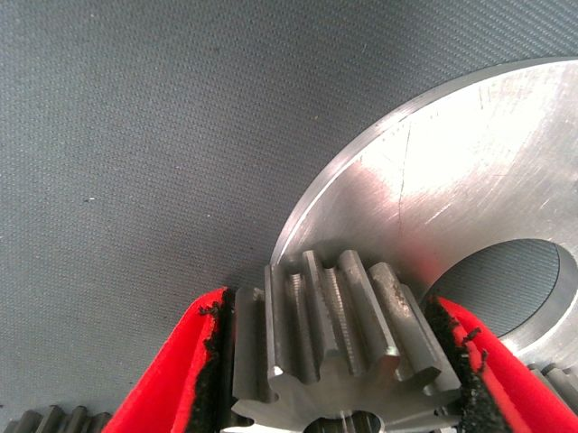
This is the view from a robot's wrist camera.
Estimate the distance between the camera and the gear seen at (349, 347). Give it in centimeters. Answer in a sentence.
=> The range from the camera to the gear seen at (349, 347) is 6.5 centimeters.
Looking at this photo, what's the depth of the spot at pixel (54, 21) (centimeters)? Answer in a sentence.
=> The depth at the spot at pixel (54, 21) is 6.6 centimeters.
In this picture, how far from the camera is the spot at pixel (29, 188) (centimeters)? Answer in a sentence.
=> In camera coordinates, the spot at pixel (29, 188) has a depth of 8.2 centimeters.
What is the Euclidean distance between the gear seen at (349, 347) and the spot at pixel (173, 55) (centimeters)? Answer in a sentence.
=> In the real scene, the gear seen at (349, 347) and the spot at pixel (173, 55) are separated by 6.7 centimeters, point to point.
Camera distance of the spot at pixel (22, 160) (centimeters)? Answer in a sentence.
=> The z-distance from the camera to the spot at pixel (22, 160) is 7.8 centimeters.
Am I right that the spot at pixel (293, 323) is closer to the camera than the spot at pixel (79, 381), or not?
=> yes
